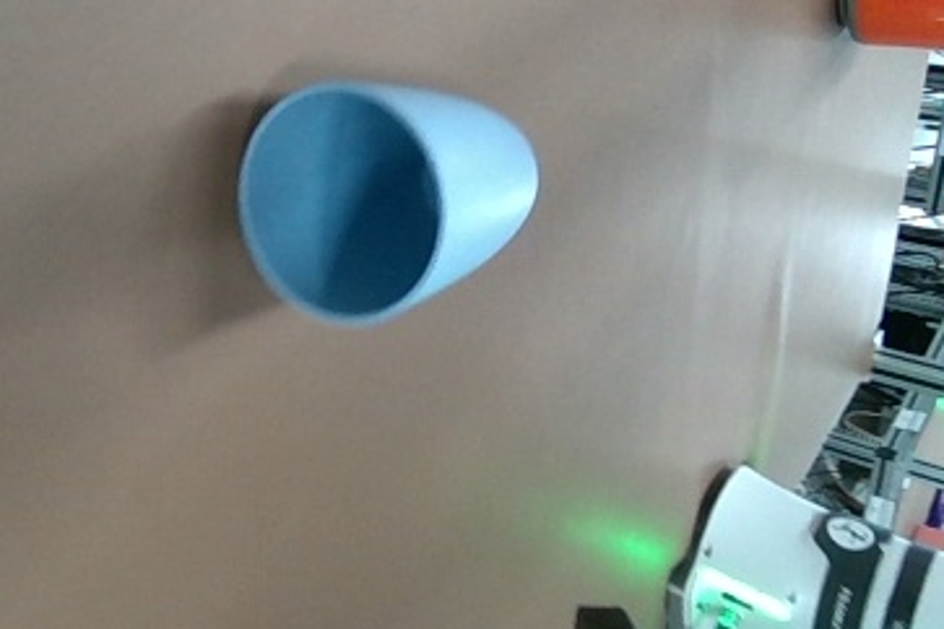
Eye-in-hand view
I need the width of the light-blue cup. About 7.0 centimetres
Give me the depth of the light-blue cup. About 36.2 centimetres
